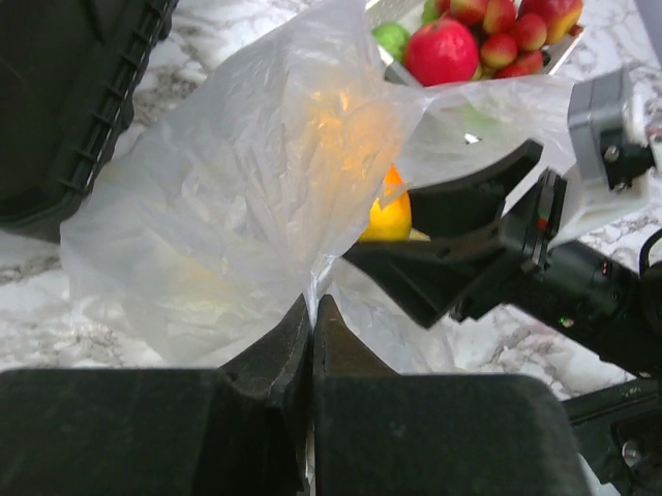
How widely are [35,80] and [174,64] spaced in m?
0.237

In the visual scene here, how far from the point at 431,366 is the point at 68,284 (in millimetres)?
361

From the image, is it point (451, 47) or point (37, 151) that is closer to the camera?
point (37, 151)

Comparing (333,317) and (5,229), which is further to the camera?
(5,229)

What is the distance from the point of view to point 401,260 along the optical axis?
25.3cm

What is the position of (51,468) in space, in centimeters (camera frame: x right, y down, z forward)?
(-2.0, 1.5, 2.8)

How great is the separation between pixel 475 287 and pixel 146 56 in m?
0.312

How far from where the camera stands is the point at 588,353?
19.93 inches

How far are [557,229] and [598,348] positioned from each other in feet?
0.292

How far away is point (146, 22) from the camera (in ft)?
1.058

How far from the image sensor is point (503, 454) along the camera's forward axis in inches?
1.13

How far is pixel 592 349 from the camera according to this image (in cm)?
24.6

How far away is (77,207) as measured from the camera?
286mm

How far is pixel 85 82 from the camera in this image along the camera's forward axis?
27.5 centimetres

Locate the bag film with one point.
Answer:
(228, 206)

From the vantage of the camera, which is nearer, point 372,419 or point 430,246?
point 372,419

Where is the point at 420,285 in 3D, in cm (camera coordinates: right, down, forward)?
(5.5, 2.1, 25.8)

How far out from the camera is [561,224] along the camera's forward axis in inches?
8.12
